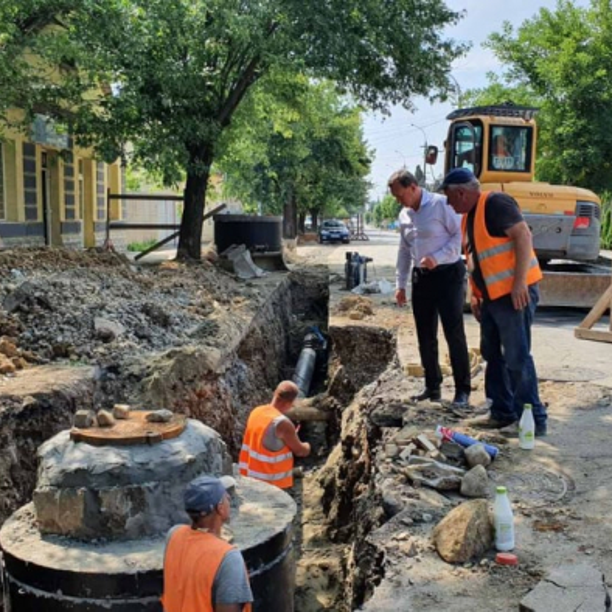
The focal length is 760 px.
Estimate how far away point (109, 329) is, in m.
7.902
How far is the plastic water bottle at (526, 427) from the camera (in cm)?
486.3
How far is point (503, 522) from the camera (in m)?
3.484
